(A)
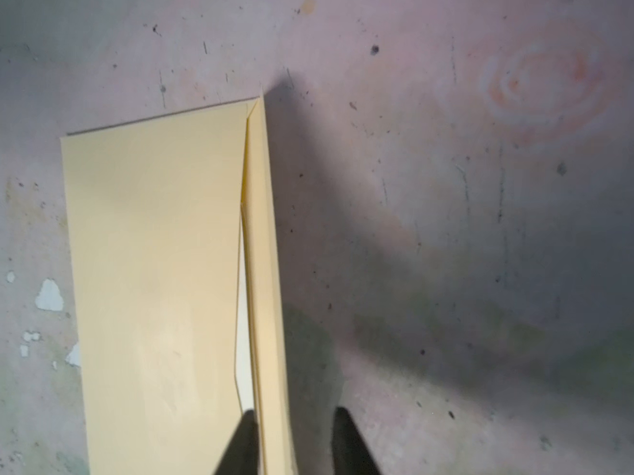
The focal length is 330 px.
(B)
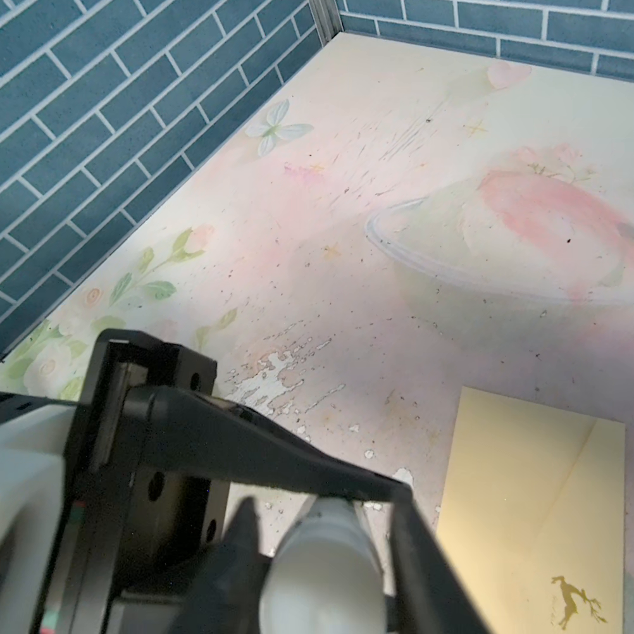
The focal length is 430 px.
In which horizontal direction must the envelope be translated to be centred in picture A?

right

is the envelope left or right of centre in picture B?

right

